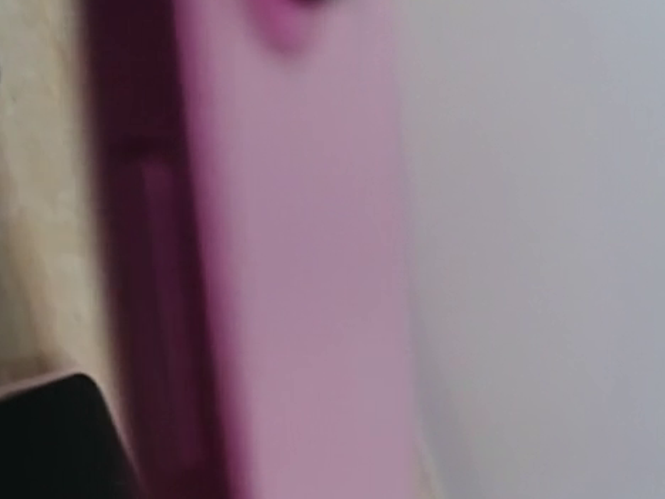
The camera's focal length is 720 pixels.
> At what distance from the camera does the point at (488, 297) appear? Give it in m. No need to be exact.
0.65
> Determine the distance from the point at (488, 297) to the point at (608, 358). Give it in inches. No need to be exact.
5
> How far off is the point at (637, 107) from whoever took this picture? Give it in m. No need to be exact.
0.59
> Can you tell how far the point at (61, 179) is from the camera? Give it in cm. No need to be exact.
28
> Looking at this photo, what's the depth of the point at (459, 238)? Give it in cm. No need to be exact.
65
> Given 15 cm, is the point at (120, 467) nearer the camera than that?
Nope
